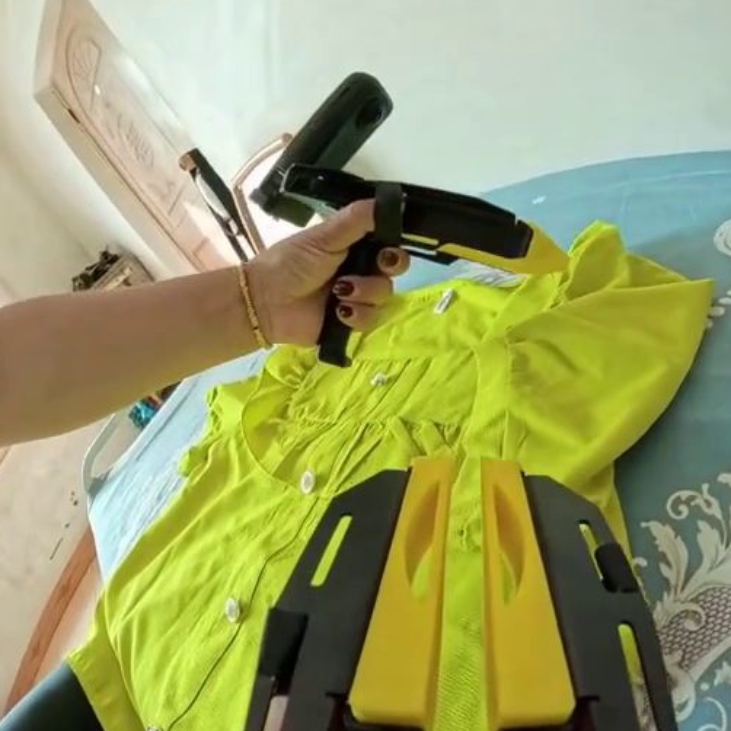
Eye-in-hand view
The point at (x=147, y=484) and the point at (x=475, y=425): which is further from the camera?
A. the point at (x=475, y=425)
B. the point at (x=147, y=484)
B

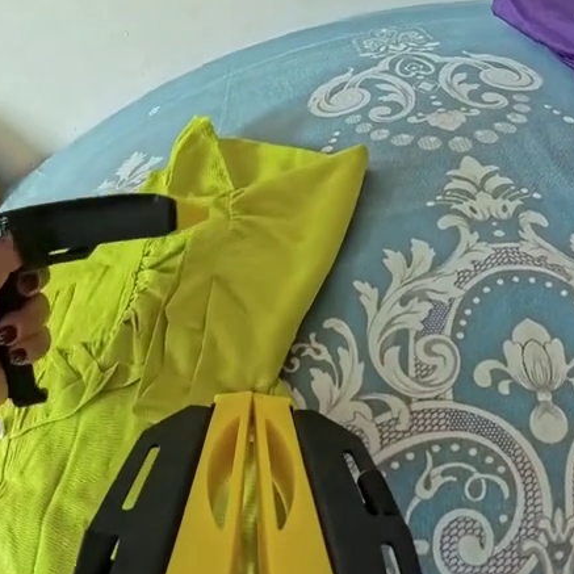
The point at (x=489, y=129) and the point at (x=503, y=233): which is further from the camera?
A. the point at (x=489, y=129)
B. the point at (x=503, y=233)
A

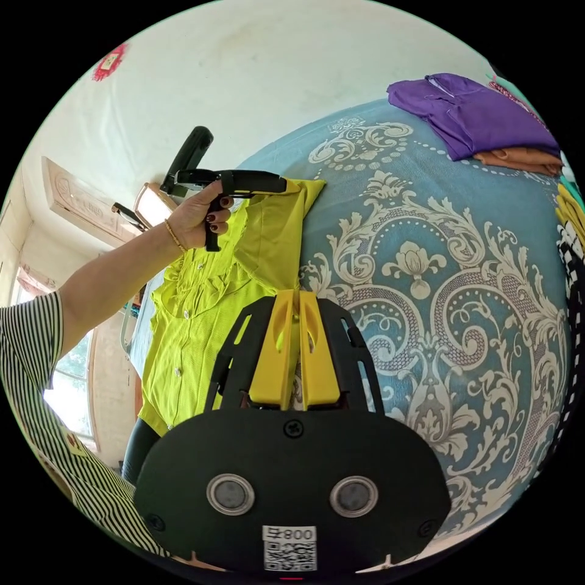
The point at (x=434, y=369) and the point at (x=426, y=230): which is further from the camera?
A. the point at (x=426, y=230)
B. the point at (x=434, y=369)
A

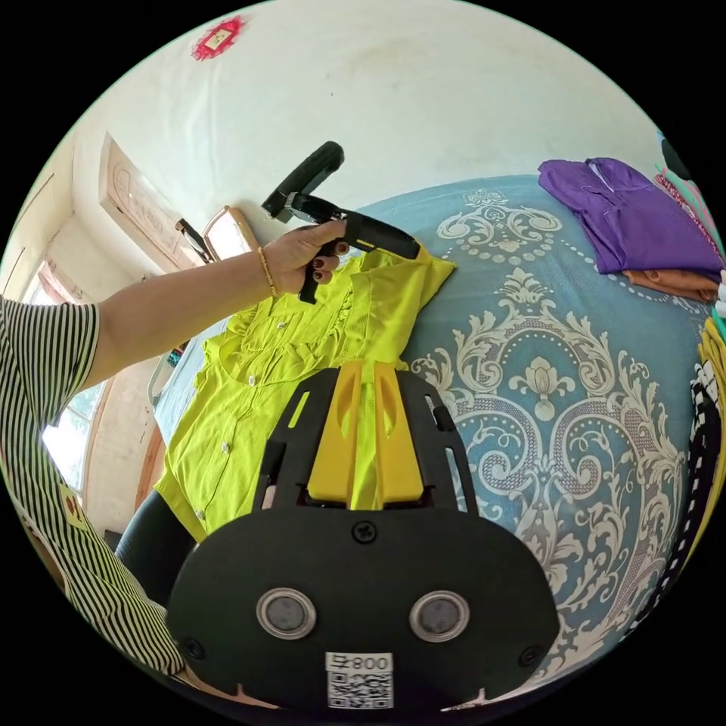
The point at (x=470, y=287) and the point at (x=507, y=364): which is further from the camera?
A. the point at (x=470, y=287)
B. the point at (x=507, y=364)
A

